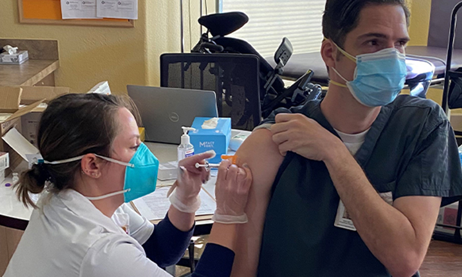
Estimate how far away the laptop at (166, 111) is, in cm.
209.8
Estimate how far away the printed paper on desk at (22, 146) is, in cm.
171.5
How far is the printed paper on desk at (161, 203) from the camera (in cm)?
163.7
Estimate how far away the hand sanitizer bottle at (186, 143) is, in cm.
180.4
